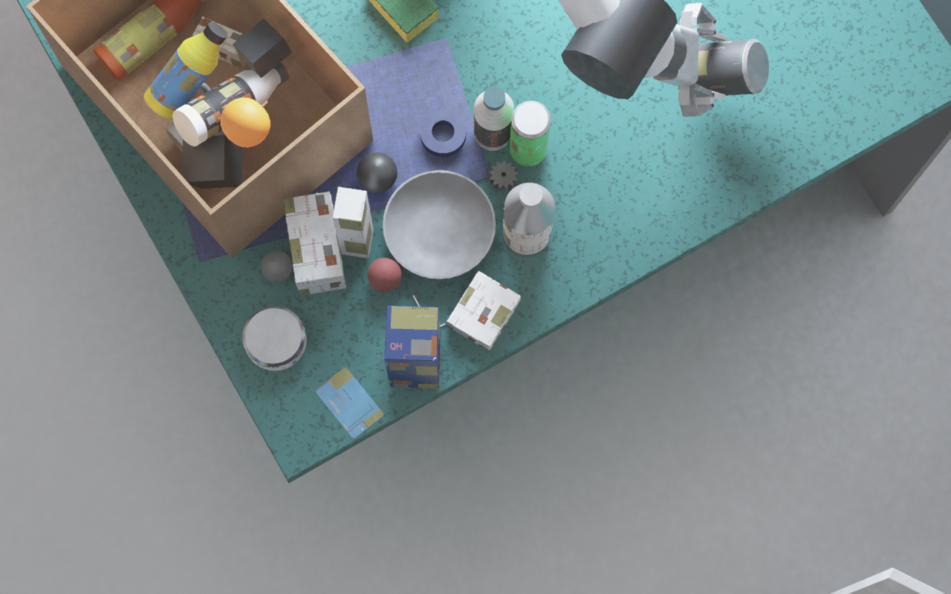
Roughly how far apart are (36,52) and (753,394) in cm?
141.6

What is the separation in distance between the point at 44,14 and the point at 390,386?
0.68 metres

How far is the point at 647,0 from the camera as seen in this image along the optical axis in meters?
2.30

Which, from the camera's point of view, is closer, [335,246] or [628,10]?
[628,10]

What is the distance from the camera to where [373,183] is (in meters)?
2.58

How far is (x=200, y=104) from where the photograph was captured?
2473 mm

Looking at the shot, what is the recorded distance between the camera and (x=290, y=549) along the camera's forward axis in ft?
10.38

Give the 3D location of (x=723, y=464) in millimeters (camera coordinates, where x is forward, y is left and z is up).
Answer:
(3201, -424, -287)

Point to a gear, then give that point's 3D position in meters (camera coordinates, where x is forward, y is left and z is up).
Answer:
[505,180], at (2.613, -0.042, 0.163)

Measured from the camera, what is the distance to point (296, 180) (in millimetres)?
2538

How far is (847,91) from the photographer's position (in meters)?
2.67

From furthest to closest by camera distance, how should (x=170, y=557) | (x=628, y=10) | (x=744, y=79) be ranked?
(x=170, y=557), (x=744, y=79), (x=628, y=10)

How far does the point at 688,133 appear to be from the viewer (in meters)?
2.65

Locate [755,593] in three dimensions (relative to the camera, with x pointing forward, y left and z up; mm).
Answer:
(3150, -472, -500)

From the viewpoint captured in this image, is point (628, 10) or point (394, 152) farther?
point (394, 152)

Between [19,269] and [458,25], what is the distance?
1.03 m

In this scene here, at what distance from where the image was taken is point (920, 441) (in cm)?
321.1

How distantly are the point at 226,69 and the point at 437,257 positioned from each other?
1.347ft

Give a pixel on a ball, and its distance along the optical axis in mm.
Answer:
(377, 172), 2577 mm
